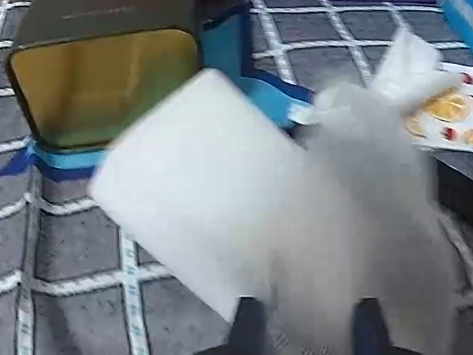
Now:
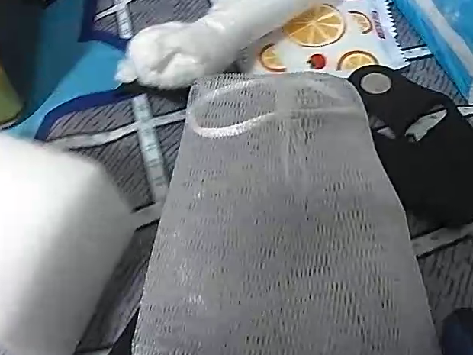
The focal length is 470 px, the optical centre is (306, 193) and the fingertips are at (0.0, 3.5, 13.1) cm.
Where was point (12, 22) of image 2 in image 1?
[199, 49]
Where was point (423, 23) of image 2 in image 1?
out of view
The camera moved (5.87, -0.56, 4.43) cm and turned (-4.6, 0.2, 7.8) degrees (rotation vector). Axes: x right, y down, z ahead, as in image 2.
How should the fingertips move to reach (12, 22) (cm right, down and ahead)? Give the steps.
Same point in image 1: (199, 49)
Lens distortion: too large to triangulate
Estimated depth ≈ 15.2 cm
Right of the camera ≈ -11.7 cm
Down from the camera ≈ -6.8 cm
From the fingertips = (right, down, depth) − fingertips = (-11.7, -6.8, 15.2) − (0.0, 3.5, 13.1) = (-11.7, -10.3, 2.1) cm
Between the fingers? no
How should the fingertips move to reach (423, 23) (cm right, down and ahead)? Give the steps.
Same point in image 1: out of view, so can't triangulate
Estimated depth ≈ 17.4 cm
Right of the camera ≈ 4.7 cm
Down from the camera ≈ -6.8 cm
From the fingertips = (right, down, depth) − fingertips = (4.7, -6.8, 17.4) − (0.0, 3.5, 13.1) = (4.7, -10.3, 4.3) cm
Between the fingers? no
